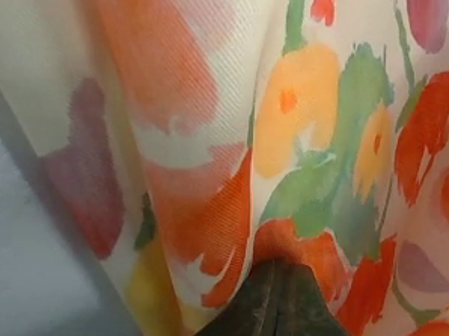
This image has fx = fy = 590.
Of point (68, 270) and the cloth at (332, 109), the more remote from the camera is the cloth at (332, 109).
From where the picture was taken, point (68, 180) is about 9.6 cm away.
Point (95, 119) has a depth from the camera of 9.3 cm.
In camera coordinates, point (353, 196) has a depth of 14.9 cm.
Relative to the camera, point (415, 204) sits at a depth of 18.2 cm.
Comparing how far point (318, 121) and point (213, 64) are from the camera, the farther is point (318, 121).
